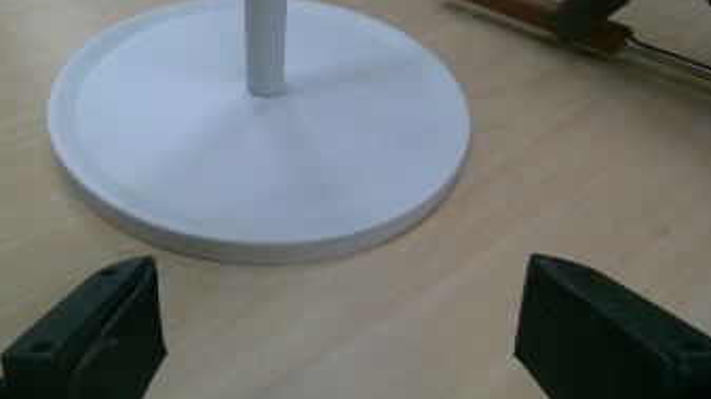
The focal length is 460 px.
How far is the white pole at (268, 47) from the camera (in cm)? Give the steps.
Actual size ≈ 1.7 cm
Edges: (247, 47), (283, 47)
Size in the image = 283 - 247 = 36 px
Depth = focal length × actual size / size in the image = 460 × 1.7 / 36 = 21.7 cm
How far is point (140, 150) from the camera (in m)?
0.20
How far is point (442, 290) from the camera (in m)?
0.18
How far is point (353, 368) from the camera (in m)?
0.16
